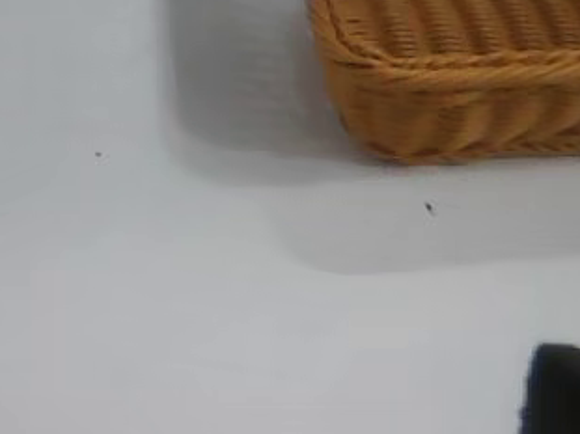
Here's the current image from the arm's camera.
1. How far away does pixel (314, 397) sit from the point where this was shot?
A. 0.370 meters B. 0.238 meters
A
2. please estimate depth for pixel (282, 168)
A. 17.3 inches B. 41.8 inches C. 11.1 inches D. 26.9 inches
A
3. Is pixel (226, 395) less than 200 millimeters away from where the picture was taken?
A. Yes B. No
B
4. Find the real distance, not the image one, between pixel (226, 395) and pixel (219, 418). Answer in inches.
0.4 inches
